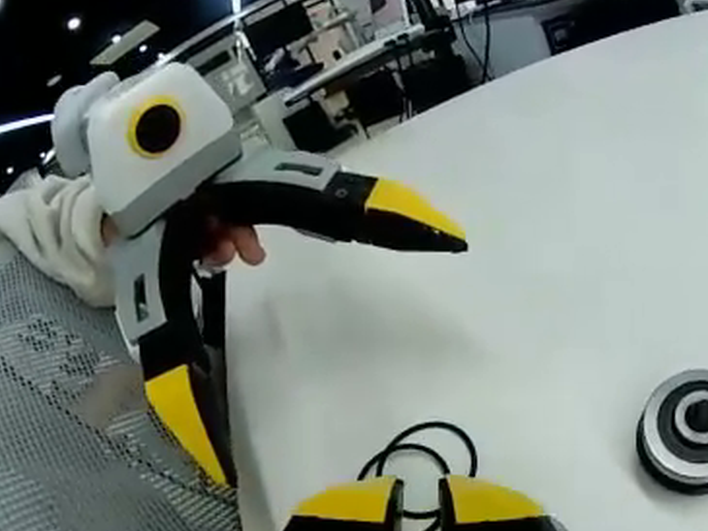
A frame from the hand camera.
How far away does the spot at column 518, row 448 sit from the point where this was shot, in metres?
0.134 metres
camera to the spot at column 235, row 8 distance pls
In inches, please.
192.1 inches
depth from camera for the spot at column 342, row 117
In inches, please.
159.2 inches
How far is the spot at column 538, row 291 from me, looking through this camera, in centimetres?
19.3 centimetres
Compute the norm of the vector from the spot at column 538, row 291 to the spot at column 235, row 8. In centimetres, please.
623.8 centimetres
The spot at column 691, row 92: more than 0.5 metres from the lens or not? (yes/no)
no
